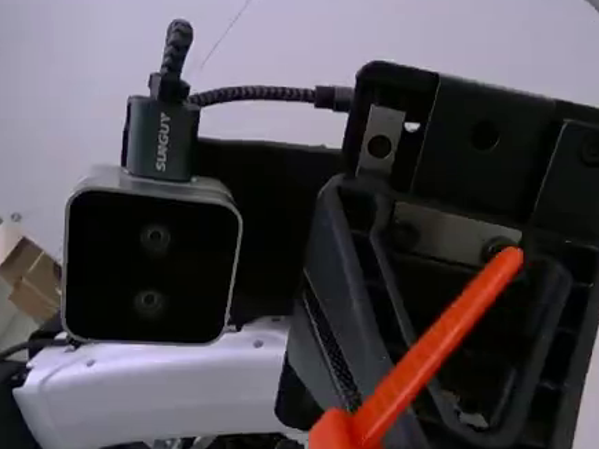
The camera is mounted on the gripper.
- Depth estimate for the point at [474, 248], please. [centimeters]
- That's 11.6 cm.
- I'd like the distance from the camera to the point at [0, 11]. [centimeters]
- Its depth is about 77.4 cm.
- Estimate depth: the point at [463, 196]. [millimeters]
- It's about 126 mm away.
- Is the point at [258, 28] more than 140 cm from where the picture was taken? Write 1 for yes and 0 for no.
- 0
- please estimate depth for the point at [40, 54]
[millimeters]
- Somewhere near 781 mm.
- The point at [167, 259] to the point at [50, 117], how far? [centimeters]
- Estimated: 75.4 cm.
